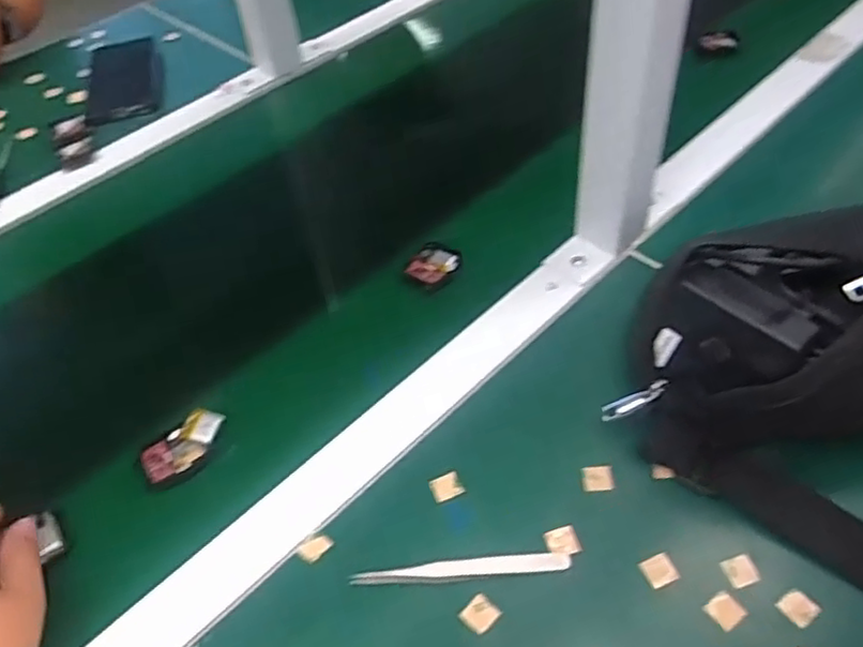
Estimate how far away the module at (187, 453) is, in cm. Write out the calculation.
Opposite edges: (145, 478), (225, 417)
Real span across the line of sight ≈ 6.5 cm
Span in the image = √((225 - 145)² + (478 - 417)²) = 101 px
Focal length ≈ 690 px
Depth = focal length × real span / span in the image = 690 × 6.5 / 101 = 44.4 cm
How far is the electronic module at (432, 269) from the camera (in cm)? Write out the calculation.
Opposite edges: (449, 247), (416, 285)
Real span across the line of sight ≈ 4.0 cm
Span in the image = √((449 - 416)² + (285 - 247)²) = 50 px
Depth = focal length × real span / span in the image = 690 × 4.0 / 50 = 55.2 cm
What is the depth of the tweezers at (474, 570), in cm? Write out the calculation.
Opposite edges: (350, 579), (572, 559)
Real span across the line of sight ≈ 12.3 cm
Span in the image = √((572 - 350)² + (579 - 559)²) = 223 px
Depth = focal length × real span / span in the image = 690 × 12.3 / 223 = 38.1 cm
